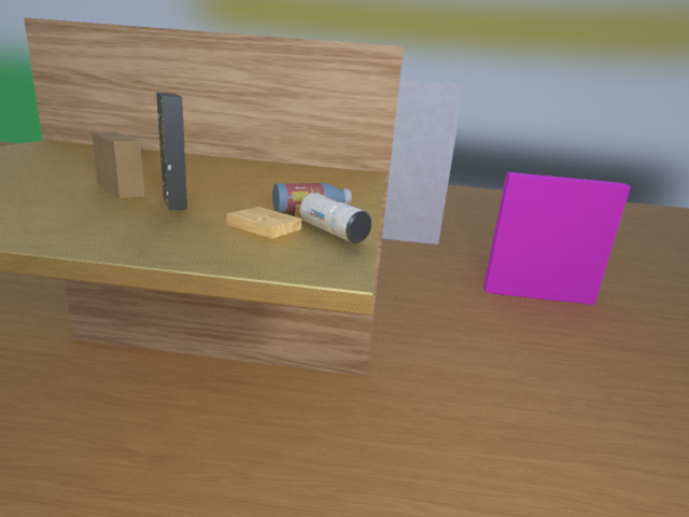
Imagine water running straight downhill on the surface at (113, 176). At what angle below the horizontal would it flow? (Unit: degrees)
89
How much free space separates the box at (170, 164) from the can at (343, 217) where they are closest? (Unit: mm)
208
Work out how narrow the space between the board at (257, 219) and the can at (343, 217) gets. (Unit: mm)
13
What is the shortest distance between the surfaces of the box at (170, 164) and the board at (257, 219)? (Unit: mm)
112
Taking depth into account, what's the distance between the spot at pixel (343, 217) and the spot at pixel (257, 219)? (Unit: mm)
149
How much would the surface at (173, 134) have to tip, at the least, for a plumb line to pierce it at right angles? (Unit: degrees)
90
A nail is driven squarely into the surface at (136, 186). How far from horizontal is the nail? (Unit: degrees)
0
